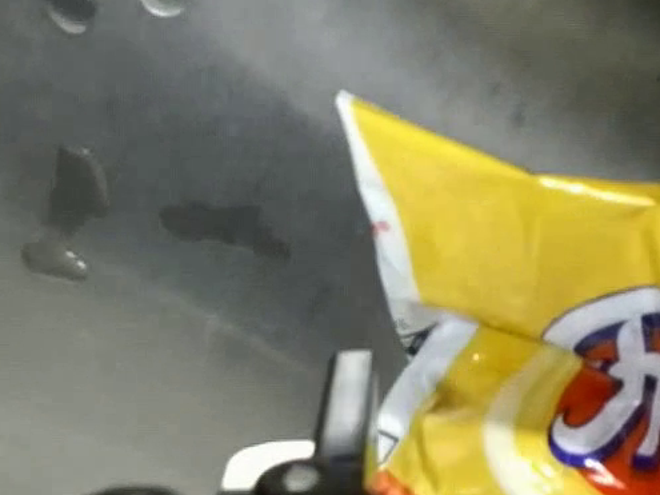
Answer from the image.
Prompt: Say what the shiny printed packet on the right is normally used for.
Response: It is normally used to hold and protect a packaged product.

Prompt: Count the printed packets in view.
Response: One packet

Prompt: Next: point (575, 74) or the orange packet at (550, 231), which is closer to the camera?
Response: orange packet at (550, 231)

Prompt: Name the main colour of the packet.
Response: Yellow

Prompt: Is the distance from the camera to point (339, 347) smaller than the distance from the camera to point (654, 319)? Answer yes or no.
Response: No.

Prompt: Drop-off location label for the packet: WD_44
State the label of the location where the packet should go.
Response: The packet should go to the location labelled WD_44.

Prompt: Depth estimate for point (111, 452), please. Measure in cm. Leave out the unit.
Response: 23.1

